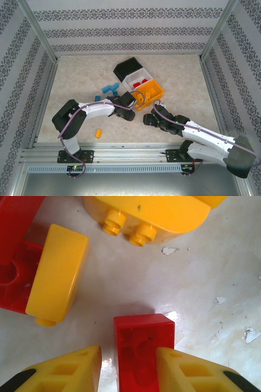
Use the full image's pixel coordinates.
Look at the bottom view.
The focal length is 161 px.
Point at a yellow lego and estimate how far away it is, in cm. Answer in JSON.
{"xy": [57, 273], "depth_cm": 6.5}
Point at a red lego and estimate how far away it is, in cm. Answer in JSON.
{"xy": [140, 339], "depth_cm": 8.7}
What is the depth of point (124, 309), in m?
0.10
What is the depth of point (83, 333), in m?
0.10
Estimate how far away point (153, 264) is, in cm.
10.5
